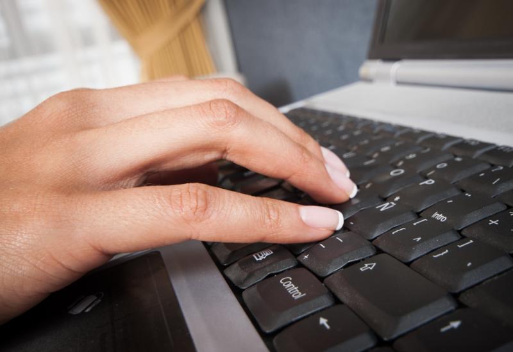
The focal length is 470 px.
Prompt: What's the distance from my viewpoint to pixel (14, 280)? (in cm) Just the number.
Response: 13.2

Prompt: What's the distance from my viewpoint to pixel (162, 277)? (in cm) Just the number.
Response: 13.7

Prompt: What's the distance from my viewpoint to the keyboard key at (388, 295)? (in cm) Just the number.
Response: 11.1

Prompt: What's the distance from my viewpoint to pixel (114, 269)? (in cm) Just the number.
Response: 14.4

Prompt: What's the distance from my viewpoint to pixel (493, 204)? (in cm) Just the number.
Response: 13.1

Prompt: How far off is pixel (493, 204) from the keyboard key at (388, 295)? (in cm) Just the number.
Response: 4.5

